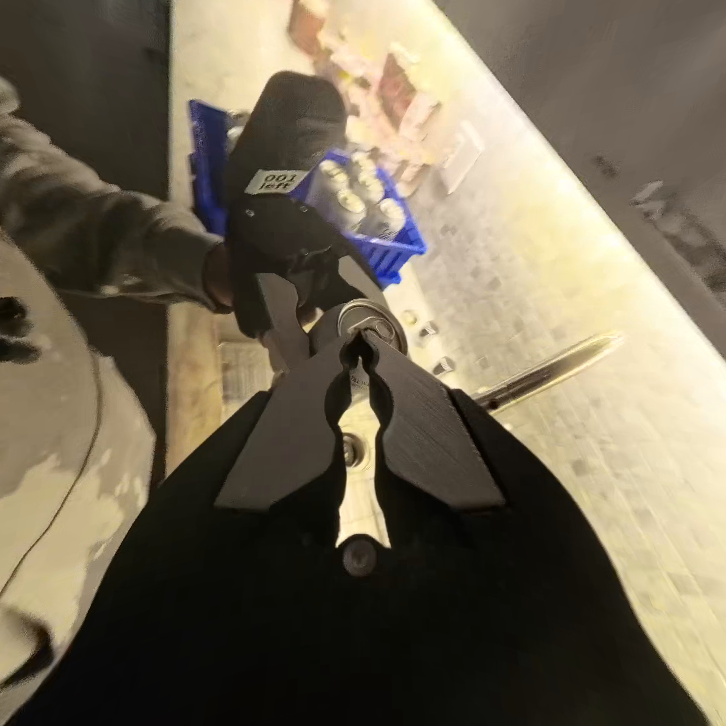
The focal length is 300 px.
Prompt: What is the distance between the camera and point column 723, row 545?
Response: It's roughly 38.8 centimetres from the lens.

Prompt: Hey, which is nearer the camera, point column 683, row 690 or point column 630, row 481?
Response: Point column 683, row 690 is nearer the lens.

Prompt: Is point column 397, row 314 nearer to the camera than point column 264, row 250, or the other way round?
Response: Point column 264, row 250, it seems.

Prompt: At what distance from the camera does point column 436, row 205 appear?
Response: Looks like 82.5 centimetres.

Prompt: distance camera point column 679, row 450
Response: Its depth is about 42.2 centimetres.

Prompt: How far would I have to move to get from point column 630, row 481 to point column 264, row 250 in a straight line?
Response: About 60.5 centimetres.

